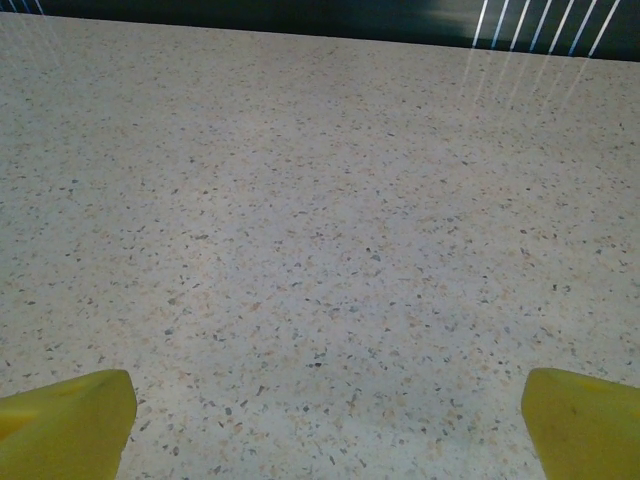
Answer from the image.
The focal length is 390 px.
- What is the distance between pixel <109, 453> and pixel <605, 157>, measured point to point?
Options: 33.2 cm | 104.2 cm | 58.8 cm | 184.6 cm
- 33.2 cm
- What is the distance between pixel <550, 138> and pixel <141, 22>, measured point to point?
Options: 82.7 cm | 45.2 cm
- 45.2 cm
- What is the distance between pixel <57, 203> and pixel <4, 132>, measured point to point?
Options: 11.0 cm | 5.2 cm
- 11.0 cm
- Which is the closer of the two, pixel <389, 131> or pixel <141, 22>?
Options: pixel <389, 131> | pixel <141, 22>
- pixel <389, 131>
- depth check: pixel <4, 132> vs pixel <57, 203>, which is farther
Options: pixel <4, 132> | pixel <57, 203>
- pixel <4, 132>
